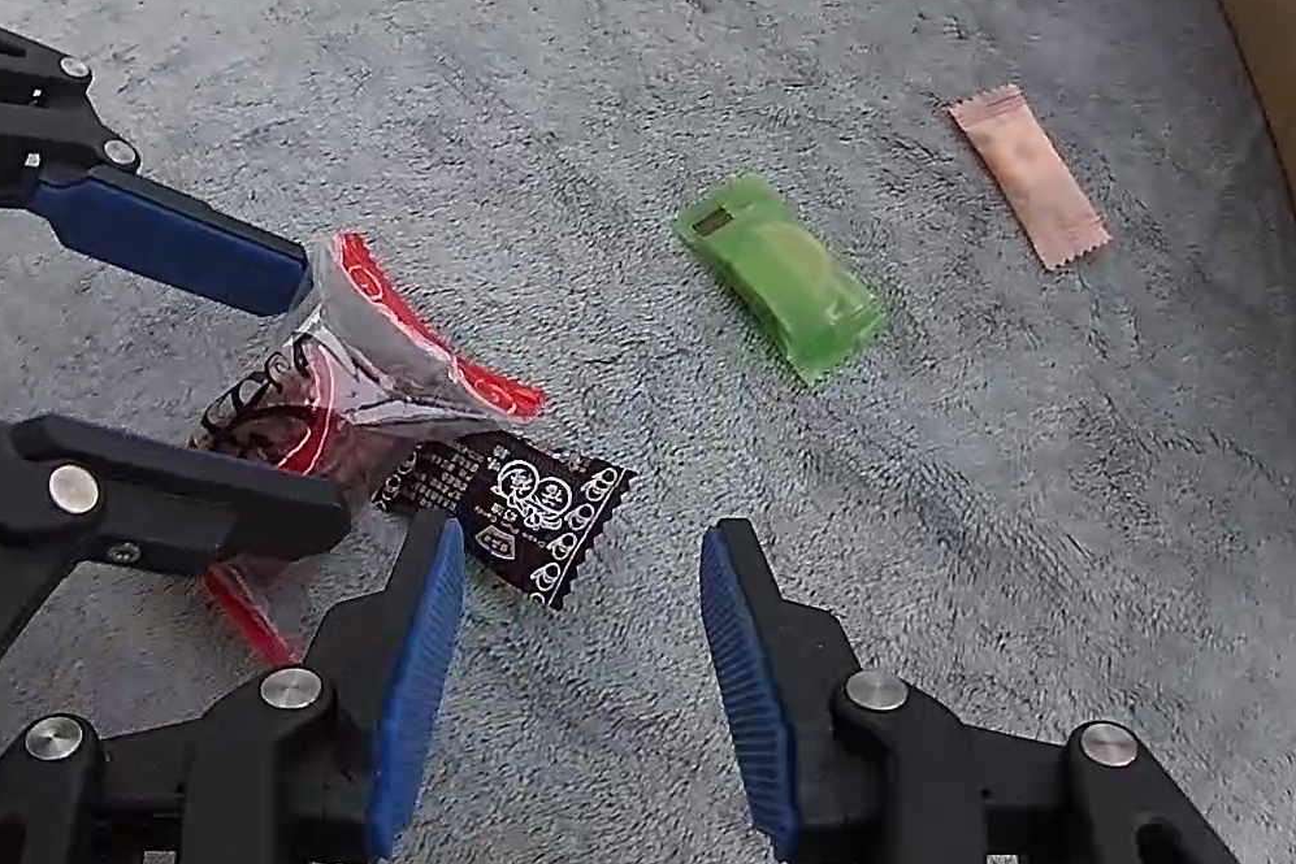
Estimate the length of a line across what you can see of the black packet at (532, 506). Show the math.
Physical size ~ 3.6 cm
Edge pixels: (428, 443), (594, 543)
Size in pixels = sqrt((594 - 428)**2 + (543 - 443)**2) = 194 px
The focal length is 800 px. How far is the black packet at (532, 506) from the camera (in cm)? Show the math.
Distance = focal length * physical size / size in pixels = 800 * 3.6 / 194 = 14.8 cm
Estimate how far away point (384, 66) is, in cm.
19.8
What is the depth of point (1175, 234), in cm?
16.4
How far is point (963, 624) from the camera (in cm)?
13.5
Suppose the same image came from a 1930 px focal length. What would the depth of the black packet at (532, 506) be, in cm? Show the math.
Distance = focal length * physical size / size in pixels = 1930 * 3.6 / 194 = 35.8 cm
